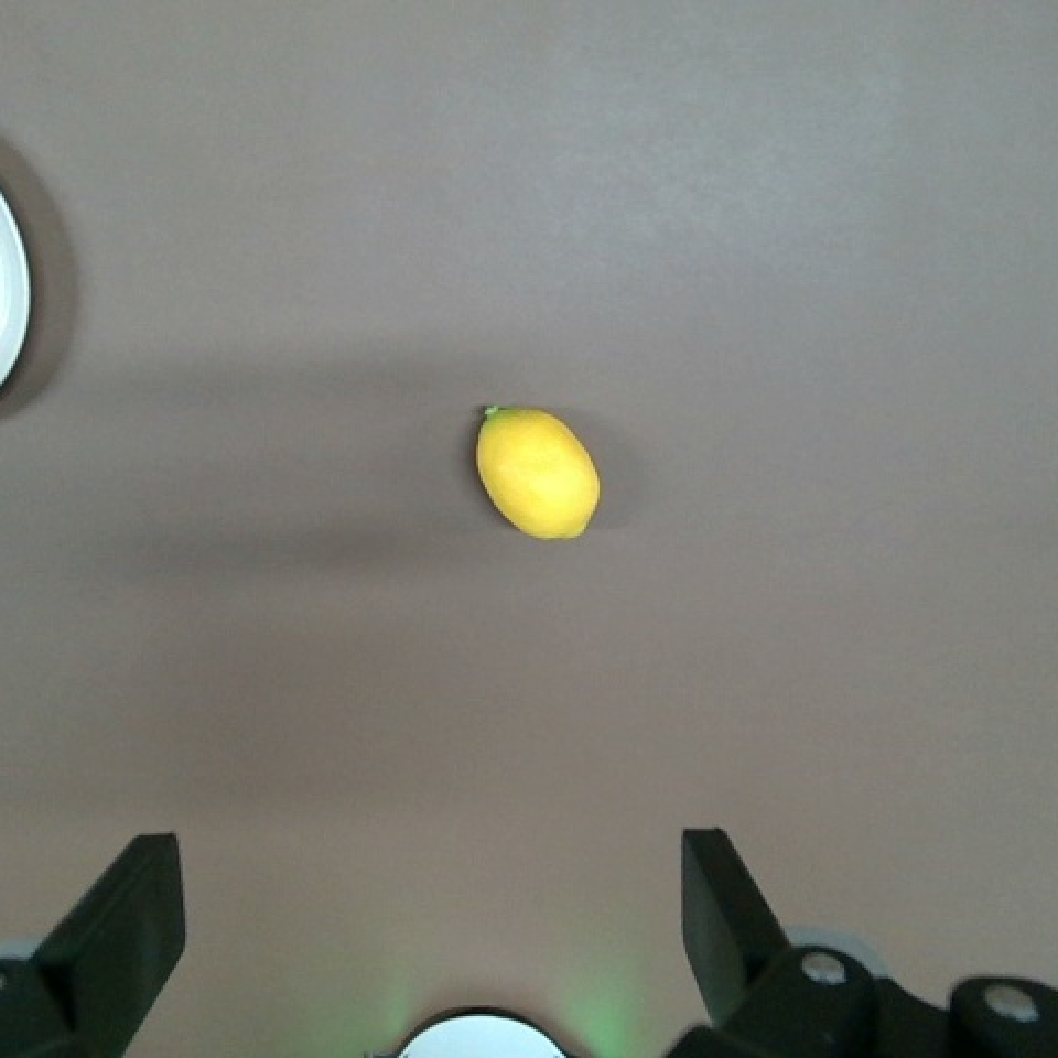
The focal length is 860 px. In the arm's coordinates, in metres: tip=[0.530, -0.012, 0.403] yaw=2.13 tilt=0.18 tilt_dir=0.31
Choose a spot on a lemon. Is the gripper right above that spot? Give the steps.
Lemon: pixel (538, 472)
Spot straight below the gripper: (491, 466)
Gap right in the image ~ 0.027 m
Gap up in the image ~ -0.002 m
Image right, in the arm's axes = (cos(yaw), sin(yaw)) = (cos(2.13), sin(2.13)) = (-0.531, 0.848)
Image up, in the arm's axes = (-sin(yaw), cos(yaw)) = (-0.848, -0.531)
Move = gap right * image right + gap up * image up = 0.027 * (-0.531, 0.848) + (-0.002) * (-0.848, -0.531) = (-0.013, 0.024) m
Goal = tip + move = (0.530, -0.012) + (-0.013, 0.024) = (0.517, 0.012) m
Distance to move = sqrt((-0.013)**2 + 0.024**2) = 0.027 m
Lined up (within 0.02 m)? 0.027 >= 0.02, so no
